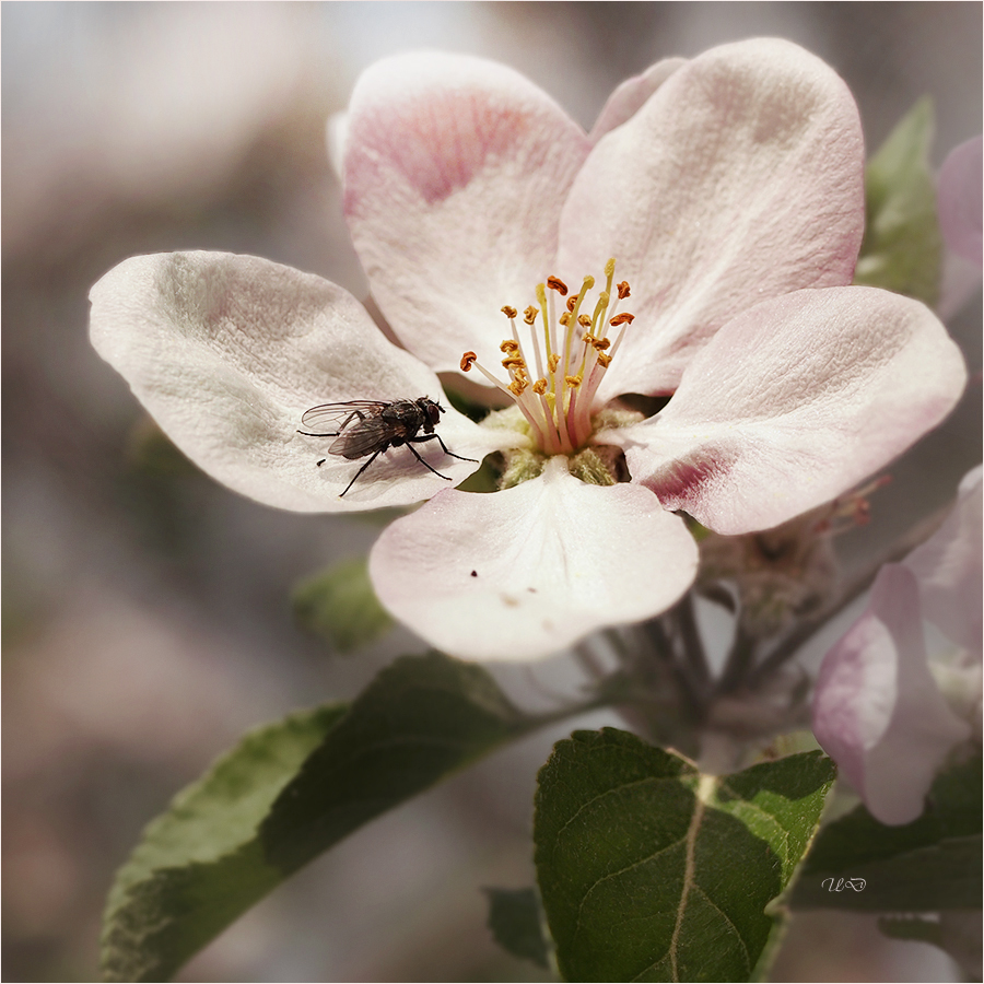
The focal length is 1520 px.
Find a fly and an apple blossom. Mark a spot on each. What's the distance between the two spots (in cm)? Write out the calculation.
Fly: pixel (376, 430), depth ≈ 7.3 cm
Apple blossom: pixel (636, 262), depth ≈ 7.8 cm
Difference in the image plane ≈ 1.6 cm
Depth difference = 7.8 − 7.3 = 0.5 cm
Straight-line distance = √(difference in the image plane² + depth difference²) = √(1.6² + 0.5²) = 1.7 cm
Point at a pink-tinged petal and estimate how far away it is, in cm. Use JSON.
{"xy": [267, 377], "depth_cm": 7.4}
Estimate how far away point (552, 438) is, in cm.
7.7
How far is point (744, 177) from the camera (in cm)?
7.6
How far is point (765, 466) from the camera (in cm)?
6.8
